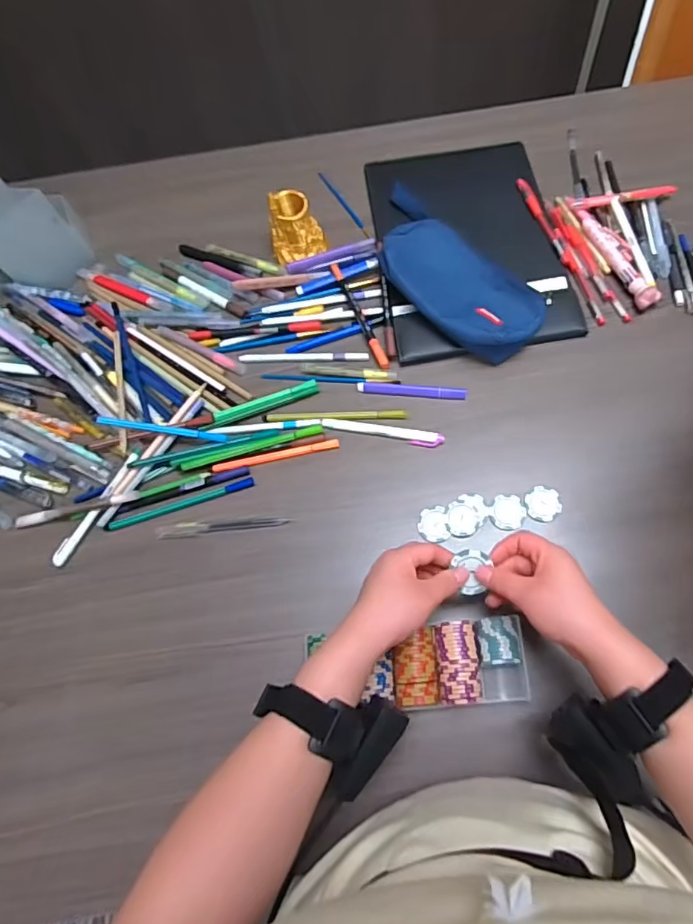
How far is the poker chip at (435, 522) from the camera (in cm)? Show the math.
Edges: (437, 505), (437, 543)
Physical span across the view ~ 4.0 cm
Apparent span = 543 - 505 = 38 px
Focal length ~ 520 px
Depth = focal length * physical span / apparent span = 520 * 4.0 / 38 = 54.7 cm
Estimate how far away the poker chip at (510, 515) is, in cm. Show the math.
Edges: (489, 513), (526, 513)
Physical span across the view ~ 4.1 cm
Apparent span = 526 - 489 = 37 px
Depth = focal length * physical span / apparent span = 520 * 4.1 / 37 = 57.6 cm
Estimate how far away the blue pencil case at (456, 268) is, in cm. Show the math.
Edges: (391, 200), (544, 321)
Physical span across the view ~ 23.8 cm
Apparent span = sqrt((544 - 391)**2 + (321 - 200)**2) = 195 px
Depth = focal length * physical span / apparent span = 520 * 23.8 / 195 = 63.5 cm
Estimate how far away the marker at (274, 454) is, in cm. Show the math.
Edges: (211, 469), (339, 442)
Physical span across the view ~ 14.8 cm
Apparent span = sqrt((339 - 211)**2 + (469 - 442)**2) = 131 px
Depth = focal length * physical span / apparent span = 520 * 14.8 / 131 = 58.7 cm
